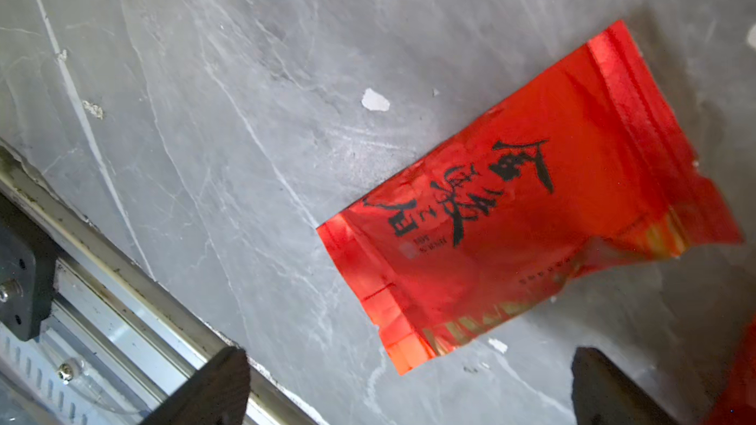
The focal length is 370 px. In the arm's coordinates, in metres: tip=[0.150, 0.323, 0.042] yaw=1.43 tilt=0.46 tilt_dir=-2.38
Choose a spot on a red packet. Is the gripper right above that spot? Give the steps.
Red packet: at (563, 189)
Going straight down, the gripper lands at: (437, 303)
Gap right in the picture ≈ 0.036 m
Gap up in the picture ≈ 0.039 m
Picture right, in the arm's axes = (cos(yaw), sin(yaw)) = (cos(1.43), sin(1.43)) = (0.140, 0.990)
Picture up, in the arm's axes = (-sin(yaw), cos(yaw)) = (-0.990, 0.140)
Move = gap right · picture right + gap up · picture up = 0.036 · (0.140, 0.990) + 0.039 · (-0.990, 0.140) = (-0.034, 0.041) m
New position = tip + move = (0.150, 0.323) + (-0.034, 0.041) = (0.116, 0.364) m
Distance to move = √((-0.034)² + 0.041²) = 0.053 m
Lined up (within 0.02 m)? 0.053 ≥ 0.02, so no
